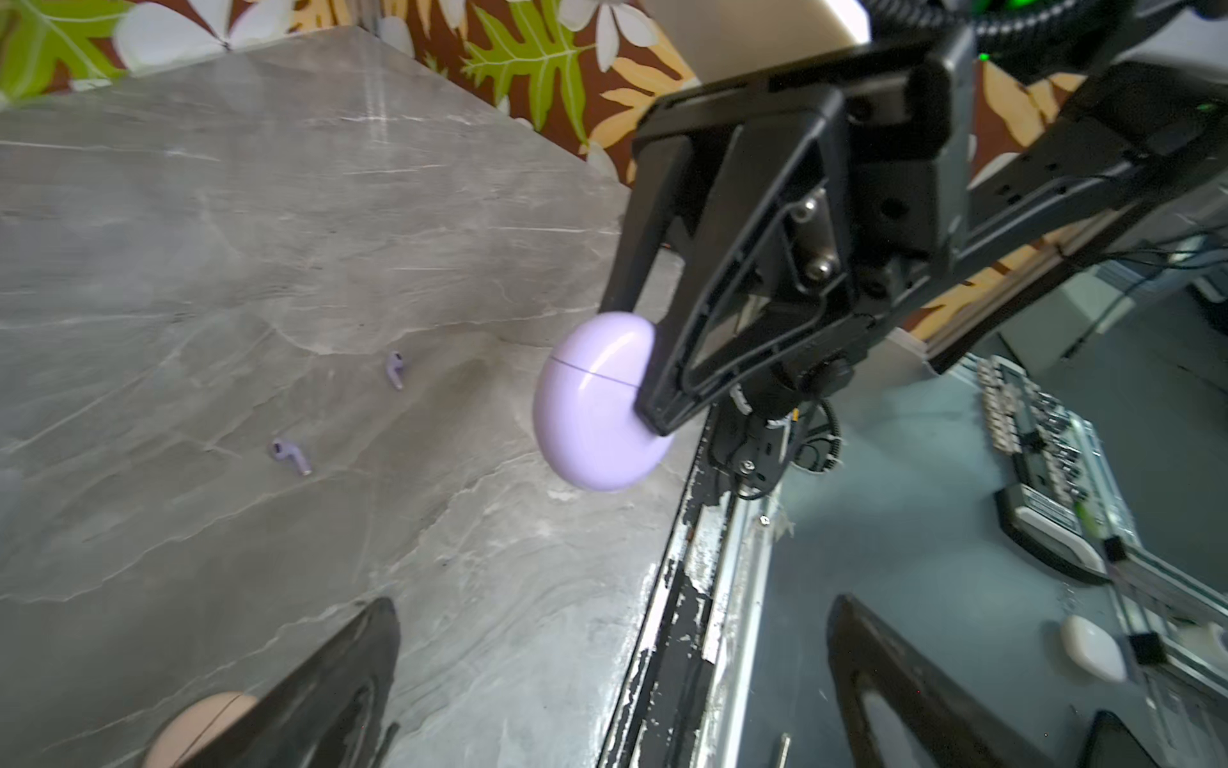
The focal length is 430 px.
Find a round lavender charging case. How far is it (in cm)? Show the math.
Position in the image: (598, 446)
Edge pixels: (585, 322), (612, 489)
Span in the image = sqrt((612 - 585)^2 + (489 - 322)^2) = 169 px
Actual span ≈ 4.4 cm
Distance = focal length * actual span / span in the image = 430 * 4.4 / 169 = 11.2 cm
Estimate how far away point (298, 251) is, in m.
0.41
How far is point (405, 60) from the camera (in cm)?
65.5
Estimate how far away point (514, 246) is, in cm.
50.9
